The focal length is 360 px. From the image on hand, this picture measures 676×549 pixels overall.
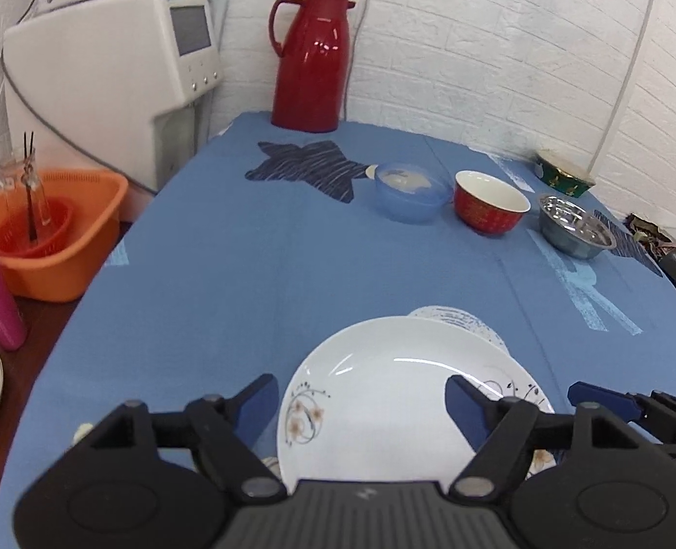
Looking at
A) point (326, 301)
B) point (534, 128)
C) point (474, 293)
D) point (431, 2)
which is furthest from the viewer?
point (534, 128)

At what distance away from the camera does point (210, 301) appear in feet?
0.961

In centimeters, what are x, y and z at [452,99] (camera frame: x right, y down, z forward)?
(24.9, -40.0, 72.7)

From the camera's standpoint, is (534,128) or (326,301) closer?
(326,301)

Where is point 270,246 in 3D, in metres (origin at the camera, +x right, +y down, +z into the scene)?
(-0.068, -0.029, 0.364)

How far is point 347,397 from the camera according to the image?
0.217 m

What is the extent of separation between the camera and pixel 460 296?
13.69 inches

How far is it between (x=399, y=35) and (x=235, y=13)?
354 mm

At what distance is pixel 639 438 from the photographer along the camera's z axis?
2.28 inches

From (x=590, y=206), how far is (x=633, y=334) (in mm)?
451

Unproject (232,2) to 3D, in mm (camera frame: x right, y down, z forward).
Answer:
(-238, -576, 588)

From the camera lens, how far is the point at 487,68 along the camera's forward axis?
0.670 m

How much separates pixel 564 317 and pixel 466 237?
0.523 ft

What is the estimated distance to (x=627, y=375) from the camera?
290 millimetres

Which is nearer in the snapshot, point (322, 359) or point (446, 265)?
point (322, 359)

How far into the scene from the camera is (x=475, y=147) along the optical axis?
2.610ft

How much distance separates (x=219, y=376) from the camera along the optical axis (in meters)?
0.241

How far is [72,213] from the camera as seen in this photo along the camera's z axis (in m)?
0.564

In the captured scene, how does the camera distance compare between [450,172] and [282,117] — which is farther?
[282,117]

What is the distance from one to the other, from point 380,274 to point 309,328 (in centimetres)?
10.2

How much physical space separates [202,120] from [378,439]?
80.0 centimetres

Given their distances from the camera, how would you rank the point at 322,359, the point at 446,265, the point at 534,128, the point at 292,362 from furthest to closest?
1. the point at 534,128
2. the point at 446,265
3. the point at 292,362
4. the point at 322,359

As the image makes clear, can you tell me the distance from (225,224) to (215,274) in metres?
0.083
